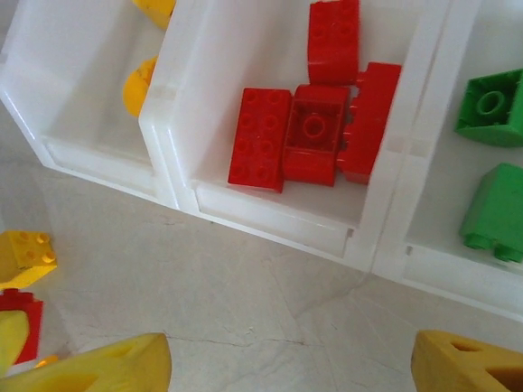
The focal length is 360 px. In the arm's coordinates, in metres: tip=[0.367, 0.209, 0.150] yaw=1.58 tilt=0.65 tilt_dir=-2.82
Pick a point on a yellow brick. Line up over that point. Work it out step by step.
Yellow brick: pixel (27, 255)
Where the gripper would land: (339, 306)
Offset right in the image ~ -0.225 m
Offset up in the image ~ 0.036 m
Image right, in the arm's axes = (cos(yaw), sin(yaw)) = (cos(1.58), sin(1.58)) = (-0.009, 1.000)
Image up, in the arm's axes = (-sin(yaw), cos(yaw)) = (-1.000, -0.009)
Move = offset right * image right + offset up * image up = -0.225 * (-0.009, 1.000) + 0.036 * (-1.000, -0.009) = (-0.034, -0.225) m
Target = tip + move = (0.367, 0.209) + (-0.034, -0.225) = (0.333, -0.016) m
Length of the move = sqrt((-0.034)**2 + (-0.225)**2) = 0.228 m
Lined up already (within 0.02 m)? 0.228 >= 0.02, so no
